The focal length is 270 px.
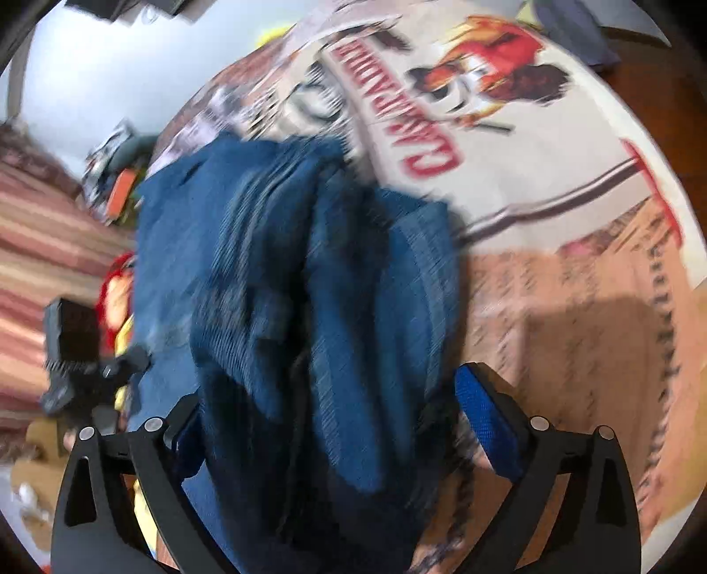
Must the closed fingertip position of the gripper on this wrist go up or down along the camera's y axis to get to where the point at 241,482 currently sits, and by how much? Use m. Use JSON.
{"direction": "down", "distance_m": 0.027}

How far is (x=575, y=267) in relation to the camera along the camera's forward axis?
0.301ft

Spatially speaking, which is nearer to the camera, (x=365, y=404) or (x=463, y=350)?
(x=365, y=404)

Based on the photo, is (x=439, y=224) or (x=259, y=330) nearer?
(x=259, y=330)

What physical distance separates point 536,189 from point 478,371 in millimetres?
107

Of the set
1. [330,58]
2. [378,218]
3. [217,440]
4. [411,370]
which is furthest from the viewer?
[330,58]

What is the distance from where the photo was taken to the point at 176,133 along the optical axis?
43.6cm

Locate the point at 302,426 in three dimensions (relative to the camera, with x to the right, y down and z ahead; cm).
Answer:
(-1.5, 4.8, 8.8)

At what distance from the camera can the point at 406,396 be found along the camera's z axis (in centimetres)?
9.0

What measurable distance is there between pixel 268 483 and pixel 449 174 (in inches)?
6.93

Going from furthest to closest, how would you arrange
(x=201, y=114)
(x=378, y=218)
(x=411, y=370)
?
(x=201, y=114) > (x=378, y=218) > (x=411, y=370)

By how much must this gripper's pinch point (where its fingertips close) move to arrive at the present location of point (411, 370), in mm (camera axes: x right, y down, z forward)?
(24, -7, -33)

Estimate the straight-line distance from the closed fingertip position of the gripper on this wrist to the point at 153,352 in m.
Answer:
0.133

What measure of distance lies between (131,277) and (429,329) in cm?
80.9

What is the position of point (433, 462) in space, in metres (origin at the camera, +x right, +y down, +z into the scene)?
(0.037, 0.072, 0.094)

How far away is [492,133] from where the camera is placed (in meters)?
0.143

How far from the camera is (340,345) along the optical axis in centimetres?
8.8

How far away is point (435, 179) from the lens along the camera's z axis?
14.5 centimetres

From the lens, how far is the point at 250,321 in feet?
0.277

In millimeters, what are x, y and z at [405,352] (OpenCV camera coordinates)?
(23, 22, 98)

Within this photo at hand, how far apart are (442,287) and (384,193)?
0.057 meters

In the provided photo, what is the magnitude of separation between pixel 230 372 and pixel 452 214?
0.128 m

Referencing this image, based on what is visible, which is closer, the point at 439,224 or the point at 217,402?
the point at 217,402

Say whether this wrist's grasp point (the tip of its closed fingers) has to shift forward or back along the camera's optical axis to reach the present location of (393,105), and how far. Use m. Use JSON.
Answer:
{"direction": "forward", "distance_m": 0.079}

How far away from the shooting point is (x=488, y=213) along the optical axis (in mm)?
124

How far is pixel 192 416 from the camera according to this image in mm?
70

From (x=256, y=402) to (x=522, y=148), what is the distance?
198 mm
